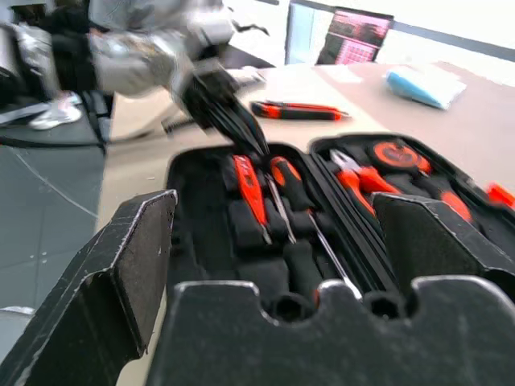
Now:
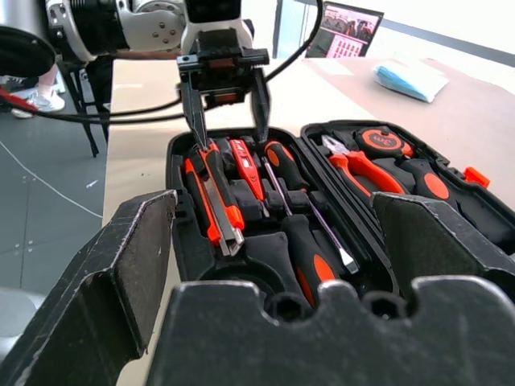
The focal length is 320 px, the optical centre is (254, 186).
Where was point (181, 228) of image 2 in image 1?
[175, 257]
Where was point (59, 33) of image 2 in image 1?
moved
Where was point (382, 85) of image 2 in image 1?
[394, 93]
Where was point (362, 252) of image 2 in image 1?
[369, 282]
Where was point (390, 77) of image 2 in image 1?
[402, 84]
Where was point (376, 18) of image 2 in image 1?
[387, 21]
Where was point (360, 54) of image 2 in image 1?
[370, 59]
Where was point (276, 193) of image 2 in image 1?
[279, 215]
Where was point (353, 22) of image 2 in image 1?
[363, 27]
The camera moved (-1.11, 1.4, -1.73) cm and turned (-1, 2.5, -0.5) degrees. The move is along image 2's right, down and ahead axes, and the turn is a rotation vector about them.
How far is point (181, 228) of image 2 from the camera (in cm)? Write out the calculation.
Match in image 1: (175, 257)
Lens distortion: small
With the camera's turn undone = (175, 257) rotated by (1, -2.5, 0.5) degrees = (160, 251)
Parallax in y = 251 - 228 = 23 px
Pixels from centre = 251 - 186 = 65 px
Depth = (focal length · move down - pixels from centre · move ahead) / parallax = (320 · 1.4 - 65 · (-1.73)) / 23 = (448 - (-112.45)) / 23 = 560.45 / 23 = 24.4 cm
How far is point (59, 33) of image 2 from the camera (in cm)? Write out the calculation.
Match in image 1: it moved, so can't triangulate
Depth by eye ≈ 27.9 cm
